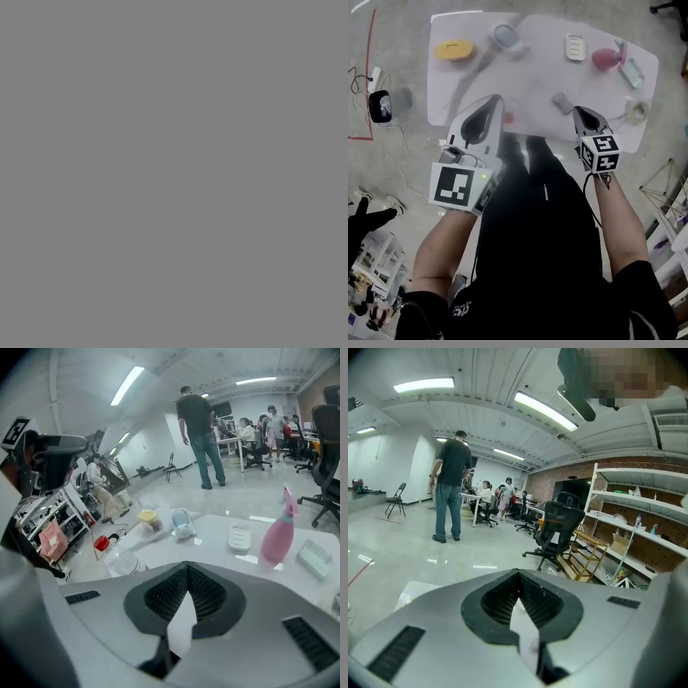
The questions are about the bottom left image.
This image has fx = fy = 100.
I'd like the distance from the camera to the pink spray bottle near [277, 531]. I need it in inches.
6.1 in
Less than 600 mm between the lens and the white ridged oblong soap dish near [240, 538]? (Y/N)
Y
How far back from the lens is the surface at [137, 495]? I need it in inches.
126.4 in
